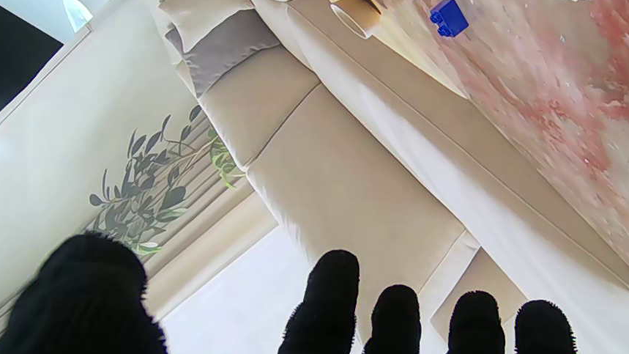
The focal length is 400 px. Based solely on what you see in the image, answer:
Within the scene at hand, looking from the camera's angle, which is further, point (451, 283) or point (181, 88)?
point (181, 88)

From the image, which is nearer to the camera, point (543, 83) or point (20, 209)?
point (543, 83)

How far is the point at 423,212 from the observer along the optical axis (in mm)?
566

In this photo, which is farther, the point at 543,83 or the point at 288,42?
the point at 288,42

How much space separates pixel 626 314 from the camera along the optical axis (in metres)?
0.41

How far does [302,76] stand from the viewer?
29.02 inches

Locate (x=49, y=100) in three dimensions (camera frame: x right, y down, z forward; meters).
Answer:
(-0.599, -0.171, 1.004)

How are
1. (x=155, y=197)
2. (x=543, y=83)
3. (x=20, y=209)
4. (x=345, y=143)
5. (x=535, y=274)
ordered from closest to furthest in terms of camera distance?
1. (x=543, y=83)
2. (x=535, y=274)
3. (x=345, y=143)
4. (x=155, y=197)
5. (x=20, y=209)

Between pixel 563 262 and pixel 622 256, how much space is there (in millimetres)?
64

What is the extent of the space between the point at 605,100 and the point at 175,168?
2.235 feet

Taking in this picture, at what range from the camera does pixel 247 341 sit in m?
0.61

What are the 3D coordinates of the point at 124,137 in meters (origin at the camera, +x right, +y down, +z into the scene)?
(-0.374, -0.076, 0.856)

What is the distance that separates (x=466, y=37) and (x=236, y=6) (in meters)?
0.58

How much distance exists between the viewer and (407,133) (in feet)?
1.90

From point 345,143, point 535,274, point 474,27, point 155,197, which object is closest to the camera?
point 474,27

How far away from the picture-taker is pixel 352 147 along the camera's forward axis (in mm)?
645

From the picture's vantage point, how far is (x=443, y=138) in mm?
563

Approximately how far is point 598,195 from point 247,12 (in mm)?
717

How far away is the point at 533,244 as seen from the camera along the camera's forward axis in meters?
0.48

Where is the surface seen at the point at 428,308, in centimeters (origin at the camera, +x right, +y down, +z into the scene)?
(15.6, 17.7, 51.6)

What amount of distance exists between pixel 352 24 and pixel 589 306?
0.58 metres

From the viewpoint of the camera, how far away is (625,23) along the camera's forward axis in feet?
0.65

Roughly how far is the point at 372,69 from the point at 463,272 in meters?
0.35
